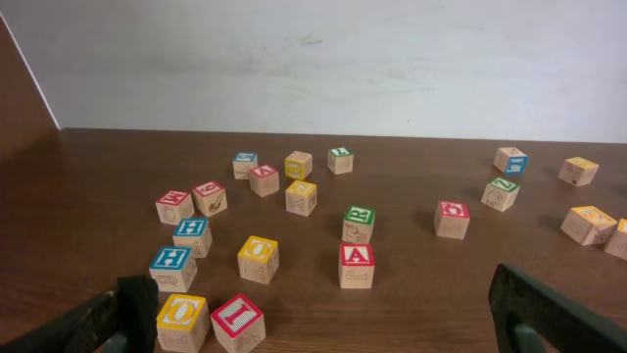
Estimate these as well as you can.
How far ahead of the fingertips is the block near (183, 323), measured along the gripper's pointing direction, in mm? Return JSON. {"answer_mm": 94}
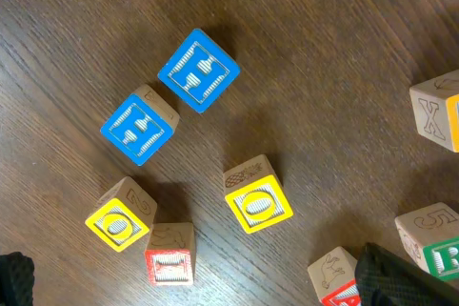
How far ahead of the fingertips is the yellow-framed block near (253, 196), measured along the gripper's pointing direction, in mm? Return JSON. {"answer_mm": 78}
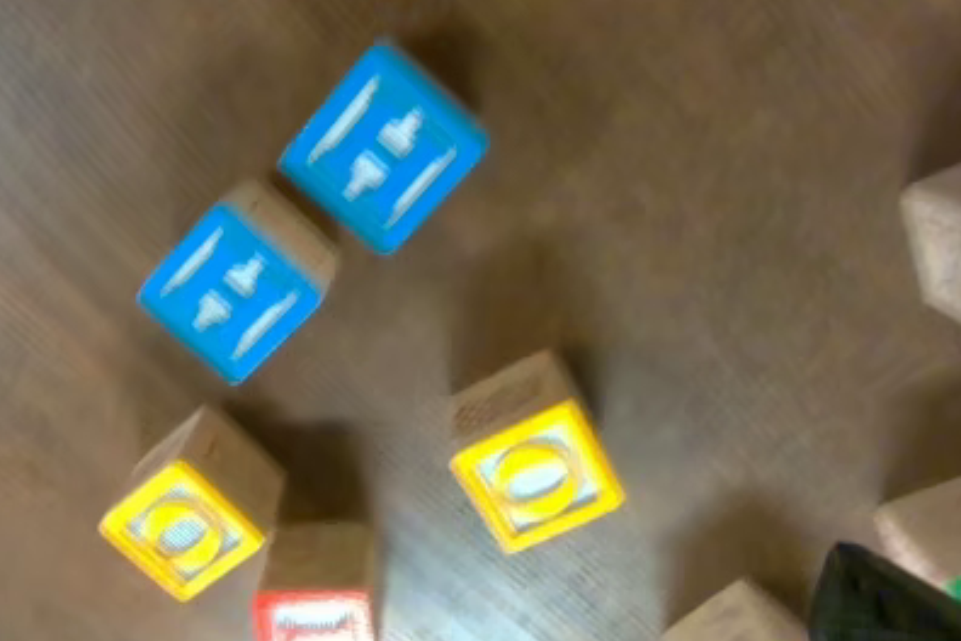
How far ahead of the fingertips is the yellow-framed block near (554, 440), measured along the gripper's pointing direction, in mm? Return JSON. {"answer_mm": 77}
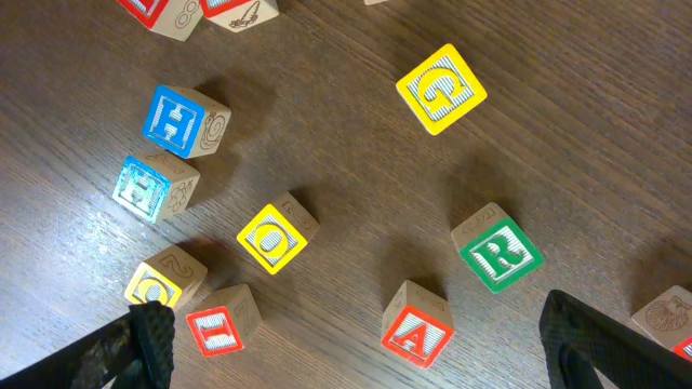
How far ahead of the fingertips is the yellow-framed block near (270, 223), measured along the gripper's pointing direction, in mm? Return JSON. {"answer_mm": 93}
